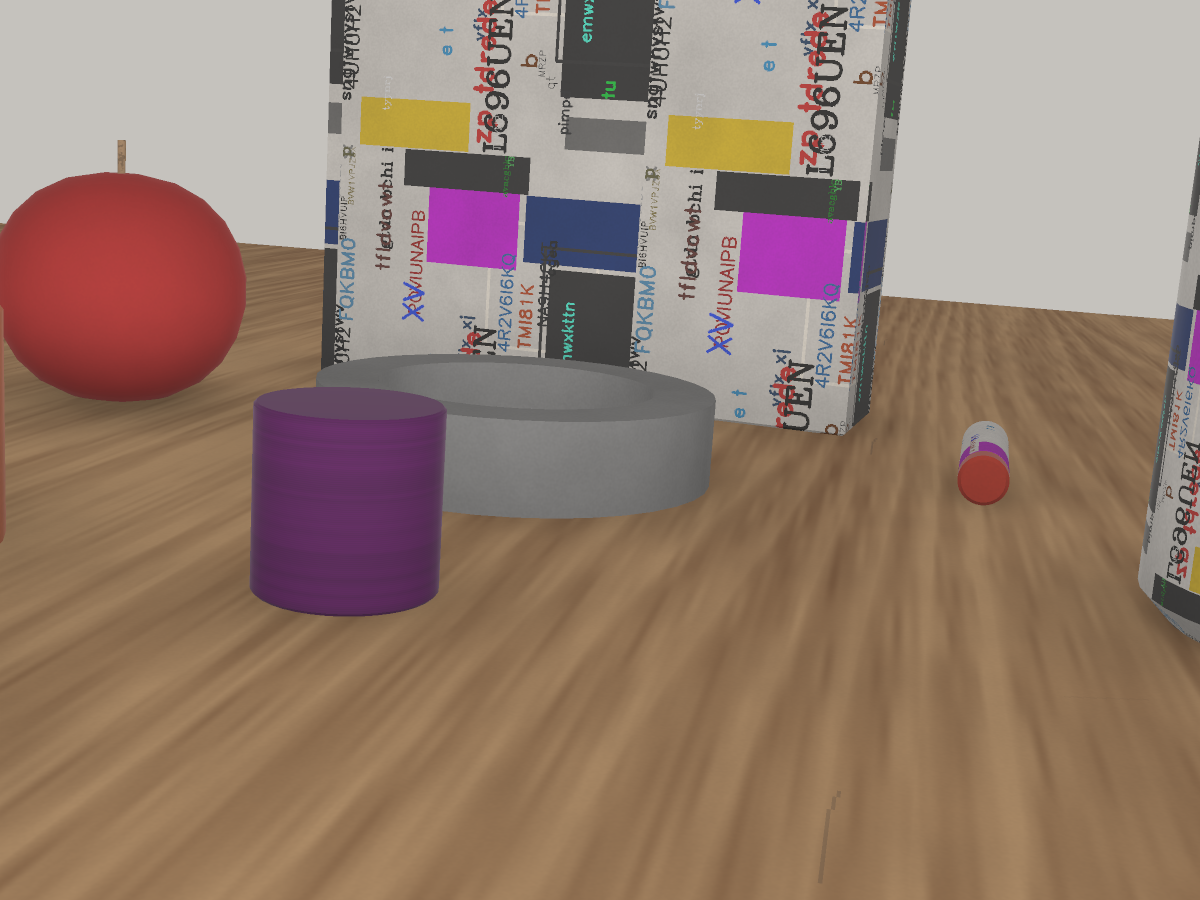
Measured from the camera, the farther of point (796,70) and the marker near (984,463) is point (796,70).
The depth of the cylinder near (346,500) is 28.1 centimeters.
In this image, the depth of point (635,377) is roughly 44.3 centimeters.
